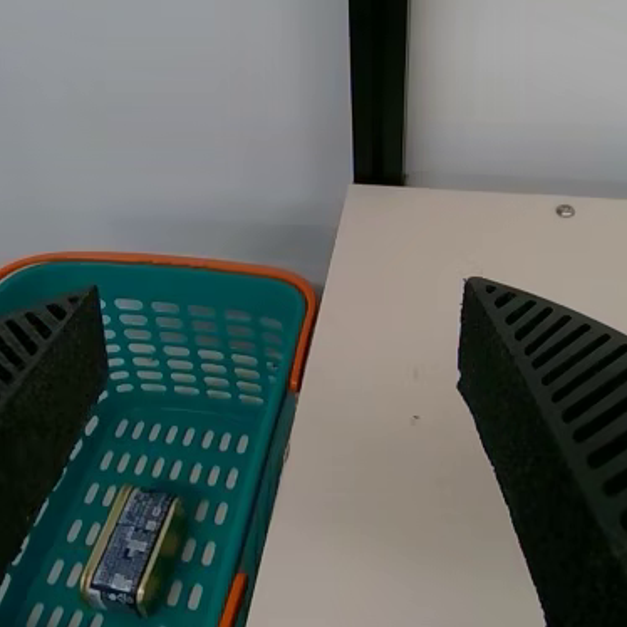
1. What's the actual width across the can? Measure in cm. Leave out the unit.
6.9
